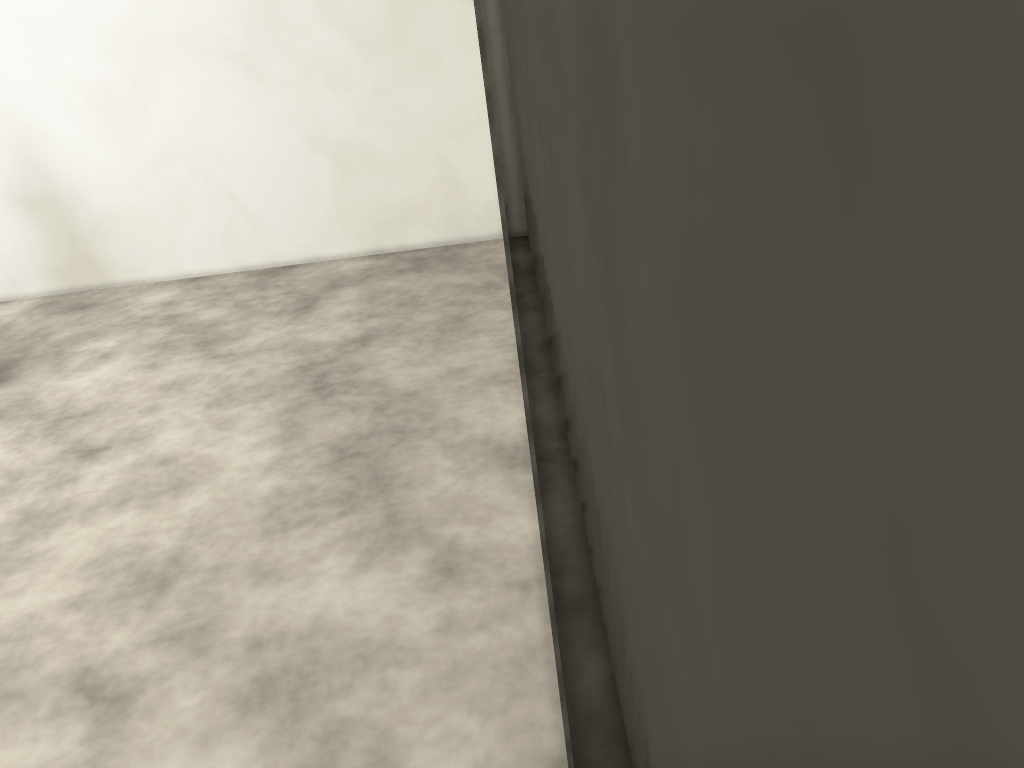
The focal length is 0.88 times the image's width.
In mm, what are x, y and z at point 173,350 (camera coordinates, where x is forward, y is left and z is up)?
(3696, 1377, 136)

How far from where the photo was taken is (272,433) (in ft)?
9.495

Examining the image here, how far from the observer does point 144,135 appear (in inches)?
170.68

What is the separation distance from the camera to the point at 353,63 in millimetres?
4235

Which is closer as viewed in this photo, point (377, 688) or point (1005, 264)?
point (1005, 264)

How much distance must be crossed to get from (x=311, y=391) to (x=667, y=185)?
8.942ft

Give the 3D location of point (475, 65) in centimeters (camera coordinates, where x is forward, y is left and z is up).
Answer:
(425.8, 17.1, 149.2)

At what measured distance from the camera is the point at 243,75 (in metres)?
4.239

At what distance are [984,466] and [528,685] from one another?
165.6 cm

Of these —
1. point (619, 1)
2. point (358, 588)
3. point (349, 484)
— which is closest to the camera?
point (619, 1)

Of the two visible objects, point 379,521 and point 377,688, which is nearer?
point 377,688

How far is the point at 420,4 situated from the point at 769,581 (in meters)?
4.176

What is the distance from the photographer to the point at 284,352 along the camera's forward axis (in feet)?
11.571

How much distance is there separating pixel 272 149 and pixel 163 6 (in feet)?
2.504

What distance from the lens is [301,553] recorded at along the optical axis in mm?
2261

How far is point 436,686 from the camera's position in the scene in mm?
1786

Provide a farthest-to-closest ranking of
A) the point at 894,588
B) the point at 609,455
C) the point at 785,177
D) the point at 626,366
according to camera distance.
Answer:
1. the point at 609,455
2. the point at 626,366
3. the point at 785,177
4. the point at 894,588

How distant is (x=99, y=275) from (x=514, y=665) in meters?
3.673

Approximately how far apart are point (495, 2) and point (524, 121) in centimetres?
142.6

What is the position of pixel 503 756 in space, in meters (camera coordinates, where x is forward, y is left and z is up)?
(1.609, 0.015, -0.660)

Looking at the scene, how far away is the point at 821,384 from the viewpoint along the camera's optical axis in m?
0.310

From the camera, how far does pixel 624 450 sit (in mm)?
1021

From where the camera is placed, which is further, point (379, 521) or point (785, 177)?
point (379, 521)
